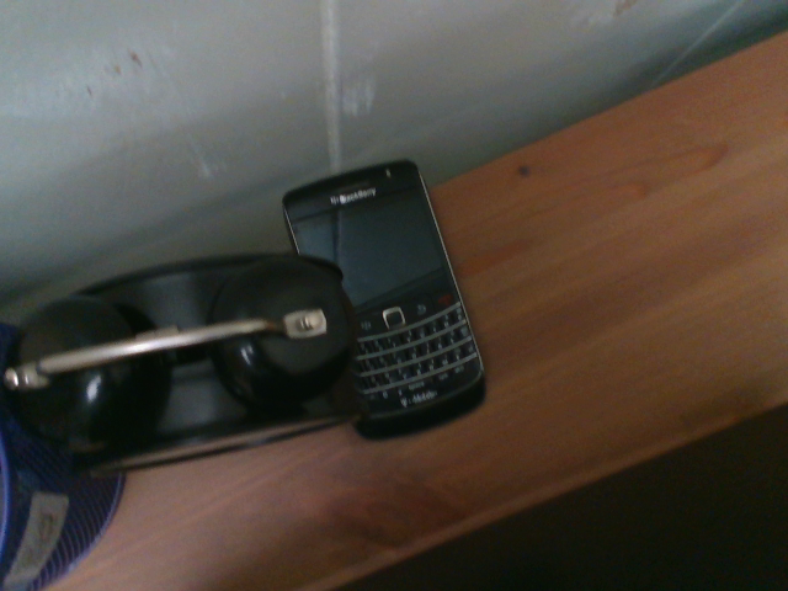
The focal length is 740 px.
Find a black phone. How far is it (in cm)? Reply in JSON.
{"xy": [367, 221], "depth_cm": 27.6}
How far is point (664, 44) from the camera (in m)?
0.346
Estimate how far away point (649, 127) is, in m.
0.296
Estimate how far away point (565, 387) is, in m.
0.281
